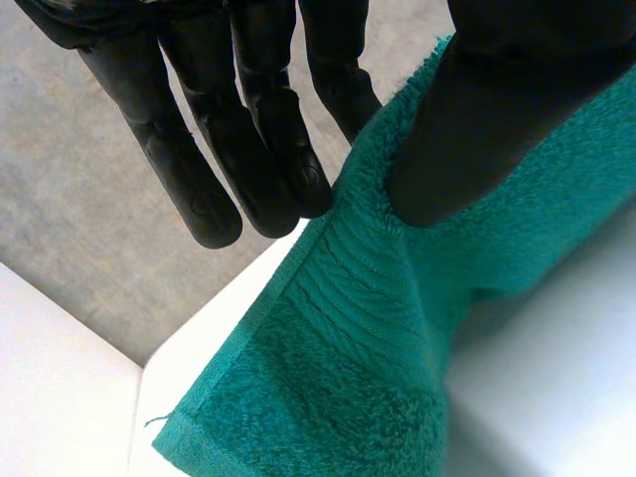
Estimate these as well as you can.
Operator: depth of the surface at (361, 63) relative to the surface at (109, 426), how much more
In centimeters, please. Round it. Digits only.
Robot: 23
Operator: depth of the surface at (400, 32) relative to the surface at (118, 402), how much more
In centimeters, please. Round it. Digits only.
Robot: 18
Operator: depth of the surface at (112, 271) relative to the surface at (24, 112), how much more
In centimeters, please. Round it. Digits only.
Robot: 10
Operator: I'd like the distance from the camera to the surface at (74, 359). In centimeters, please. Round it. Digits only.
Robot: 60
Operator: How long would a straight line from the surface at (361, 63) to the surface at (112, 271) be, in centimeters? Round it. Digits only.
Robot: 63
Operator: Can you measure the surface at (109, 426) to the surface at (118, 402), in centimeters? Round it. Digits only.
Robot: 6
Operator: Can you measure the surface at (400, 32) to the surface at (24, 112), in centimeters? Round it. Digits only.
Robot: 70
